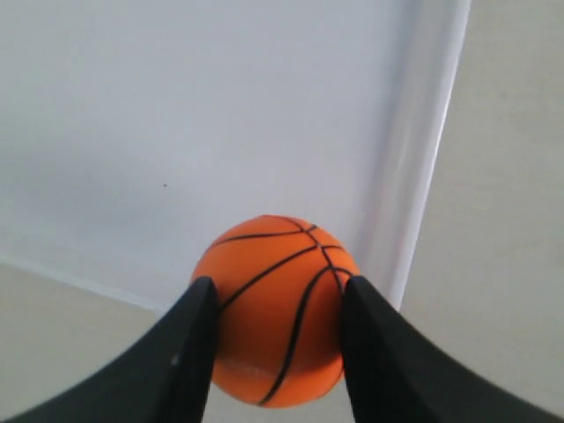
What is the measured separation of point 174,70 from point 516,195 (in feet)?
0.537

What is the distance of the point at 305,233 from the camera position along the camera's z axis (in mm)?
123

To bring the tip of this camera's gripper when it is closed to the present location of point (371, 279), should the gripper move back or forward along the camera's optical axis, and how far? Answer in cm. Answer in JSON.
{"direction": "forward", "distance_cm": 8.2}

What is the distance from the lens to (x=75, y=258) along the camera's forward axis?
0.246m

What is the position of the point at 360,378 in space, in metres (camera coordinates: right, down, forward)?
(0.018, 0.041, 0.097)

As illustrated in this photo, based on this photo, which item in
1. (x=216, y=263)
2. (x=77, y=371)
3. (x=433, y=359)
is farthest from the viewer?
(x=77, y=371)

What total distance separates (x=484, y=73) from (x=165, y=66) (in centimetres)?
14.3

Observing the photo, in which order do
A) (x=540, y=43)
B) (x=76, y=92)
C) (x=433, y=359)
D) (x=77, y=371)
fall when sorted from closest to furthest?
1. (x=433, y=359)
2. (x=540, y=43)
3. (x=76, y=92)
4. (x=77, y=371)

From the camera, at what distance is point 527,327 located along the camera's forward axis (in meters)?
0.188

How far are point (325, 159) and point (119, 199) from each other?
0.371ft

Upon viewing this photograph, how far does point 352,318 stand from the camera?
10.3 centimetres

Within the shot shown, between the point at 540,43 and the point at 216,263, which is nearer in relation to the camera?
the point at 216,263

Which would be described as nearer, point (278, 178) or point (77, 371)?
point (278, 178)

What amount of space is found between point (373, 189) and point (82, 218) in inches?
6.22

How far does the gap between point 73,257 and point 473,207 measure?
0.687 ft

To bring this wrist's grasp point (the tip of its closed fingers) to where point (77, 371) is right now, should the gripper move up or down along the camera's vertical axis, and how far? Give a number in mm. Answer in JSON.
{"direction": "down", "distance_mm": 74}

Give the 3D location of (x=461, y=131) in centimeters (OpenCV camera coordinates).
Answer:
(7.5, -2.6, 18.3)

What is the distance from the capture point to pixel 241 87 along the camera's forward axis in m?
0.204

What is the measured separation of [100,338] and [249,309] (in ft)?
0.596

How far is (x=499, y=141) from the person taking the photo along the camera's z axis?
0.179 m

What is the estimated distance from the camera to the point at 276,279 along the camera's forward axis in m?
0.111

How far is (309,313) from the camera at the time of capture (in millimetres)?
110

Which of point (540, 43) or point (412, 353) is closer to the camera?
point (412, 353)

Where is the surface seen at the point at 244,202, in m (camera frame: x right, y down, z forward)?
(-0.018, 0.004, 0.213)

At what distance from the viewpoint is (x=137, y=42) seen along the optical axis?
0.701ft

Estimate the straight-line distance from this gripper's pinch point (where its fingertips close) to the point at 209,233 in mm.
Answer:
107

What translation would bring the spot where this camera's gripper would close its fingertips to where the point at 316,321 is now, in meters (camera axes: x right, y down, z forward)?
(0.010, 0.000, -0.010)
